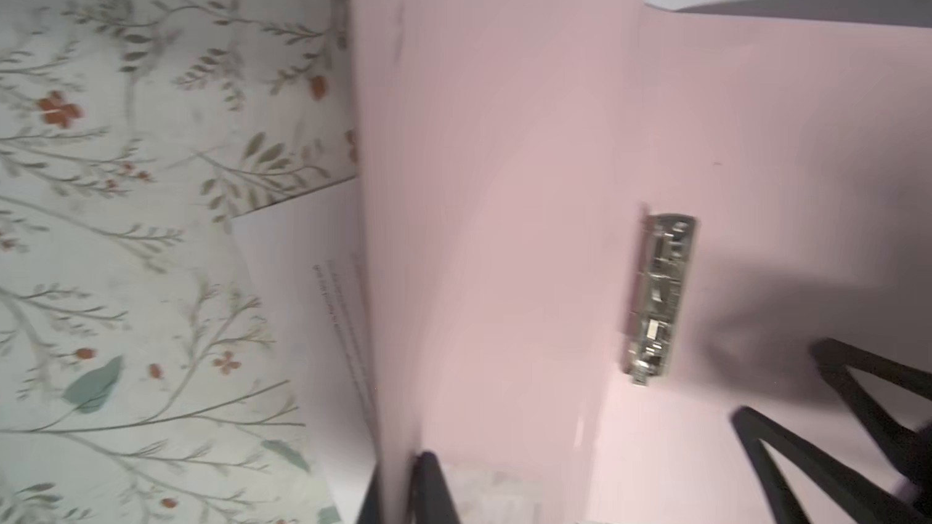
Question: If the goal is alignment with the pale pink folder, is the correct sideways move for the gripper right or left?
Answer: Right

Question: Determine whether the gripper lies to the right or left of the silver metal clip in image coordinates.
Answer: Left

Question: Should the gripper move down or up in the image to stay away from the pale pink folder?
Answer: Down

